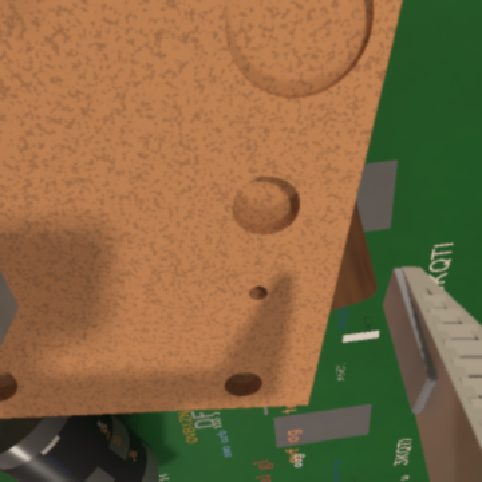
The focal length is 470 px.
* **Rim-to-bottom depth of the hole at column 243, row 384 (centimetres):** 0.8 cm
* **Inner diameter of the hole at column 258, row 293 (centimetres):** 0.8 cm
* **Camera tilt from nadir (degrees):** 36°
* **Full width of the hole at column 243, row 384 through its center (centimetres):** 1.8 cm
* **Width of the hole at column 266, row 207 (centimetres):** 2.4 cm
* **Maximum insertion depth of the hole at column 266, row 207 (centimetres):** 0.7 cm
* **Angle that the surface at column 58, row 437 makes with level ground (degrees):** 50°
